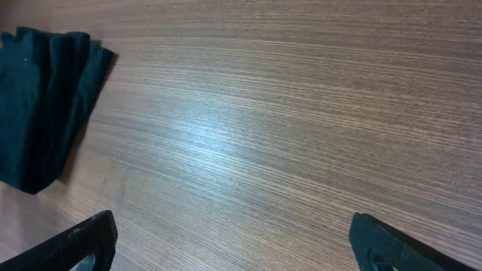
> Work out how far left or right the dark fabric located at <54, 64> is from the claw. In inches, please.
Left: 11.4 in.
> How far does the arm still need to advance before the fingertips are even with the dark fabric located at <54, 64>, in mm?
316 mm.
